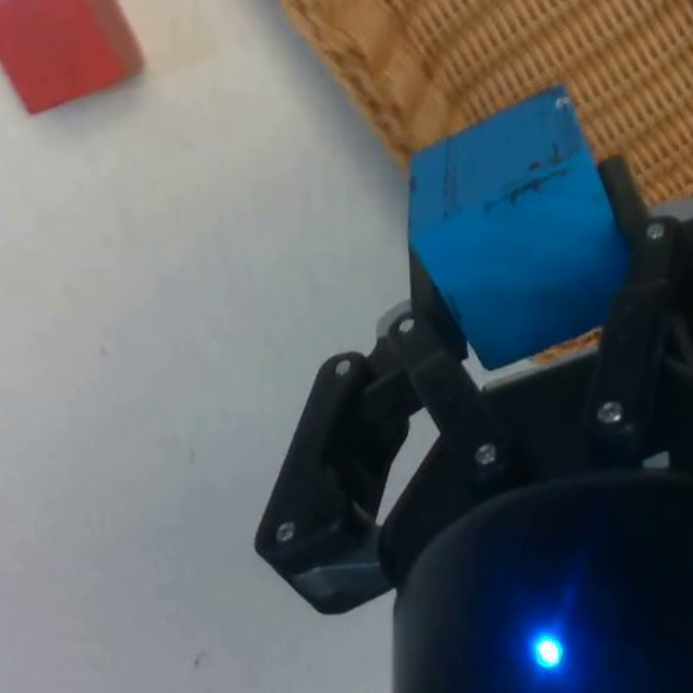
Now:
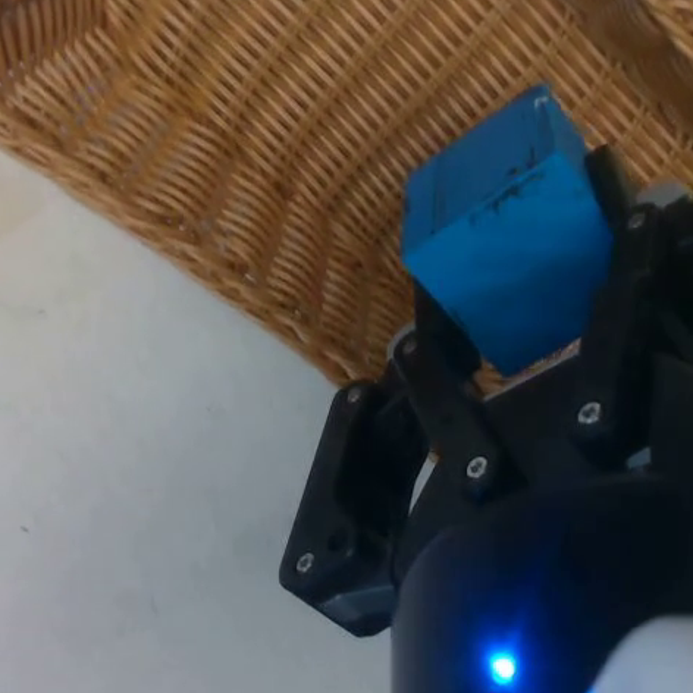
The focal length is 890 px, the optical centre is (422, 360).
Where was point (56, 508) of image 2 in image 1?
[141, 336]
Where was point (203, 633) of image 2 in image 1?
[230, 494]
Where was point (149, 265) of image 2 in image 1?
[294, 119]
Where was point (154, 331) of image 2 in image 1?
[280, 181]
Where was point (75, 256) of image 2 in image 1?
[237, 98]
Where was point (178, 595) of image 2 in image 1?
[220, 448]
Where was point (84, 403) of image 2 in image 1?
[200, 236]
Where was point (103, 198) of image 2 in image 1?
[313, 21]
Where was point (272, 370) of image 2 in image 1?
[365, 240]
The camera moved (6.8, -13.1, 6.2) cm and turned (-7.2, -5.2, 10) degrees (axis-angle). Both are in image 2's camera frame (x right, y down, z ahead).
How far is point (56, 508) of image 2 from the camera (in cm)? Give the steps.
In image 1: (141, 336)
Lens distortion: small
Without the rotation = (141, 336) rotated by (7.2, 5.2, -10) degrees = (216, 267)
Shift in y = 267 - 508 = -241 px
Pixels from centre = 267 - 360 = -93 px
Depth = (focal length * move down - pixels from centre * move ahead) / shift = (890 * (-13.1) - (-93) * 6.2) / (-241) = (-11659 - (-576.6)) / (-241) = -11082.4 / (-241) = 46.0 cm
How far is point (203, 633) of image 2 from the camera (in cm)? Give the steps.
In image 1: (230, 494)
Lens distortion: small
Without the rotation = (230, 494) rotated by (7.2, 5.2, -10) degrees = (330, 404)
Shift in y = 404 - 633 = -229 px
Pixels from centre = 404 - 360 = 44 px
Depth = (focal length * move down - pixels from centre * move ahead) / shift = (890 * (-13.1) - 44 * 6.2) / (-229) = (-11659 - 272.8) / (-229) = -11931.8 / (-229) = 52.1 cm
